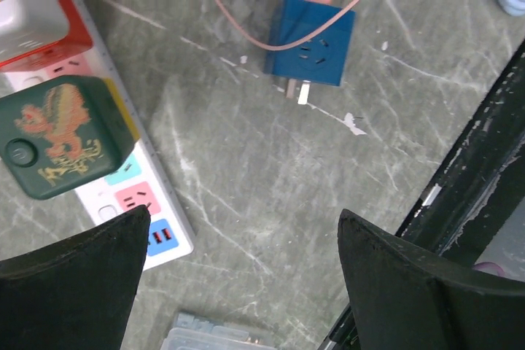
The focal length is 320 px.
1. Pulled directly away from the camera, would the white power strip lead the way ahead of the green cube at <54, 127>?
yes
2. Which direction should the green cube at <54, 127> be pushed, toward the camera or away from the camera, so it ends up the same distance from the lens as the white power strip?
away from the camera
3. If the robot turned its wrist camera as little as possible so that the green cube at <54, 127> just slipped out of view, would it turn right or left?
right
